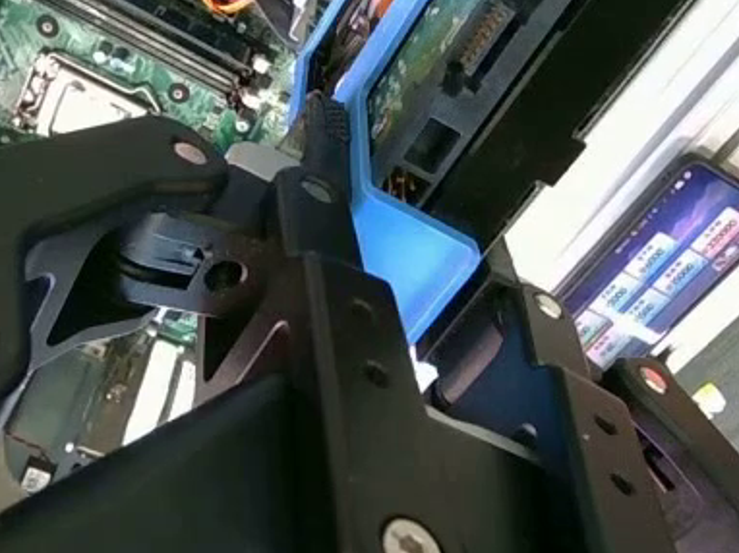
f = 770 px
the surface at (484, 300) depth (from camera) ... 13 cm
real distance the surface at (538, 492) to the surface at (149, 511) ... 5 cm
the surface at (538, 492) distance to camera ... 9 cm
the surface at (734, 10) vs the surface at (289, 490) nearer camera ... the surface at (289, 490)
sensor-to-surface at (266, 478) distance ... 7 cm
the surface at (149, 511) vs the surface at (710, 72) nearer camera ... the surface at (149, 511)
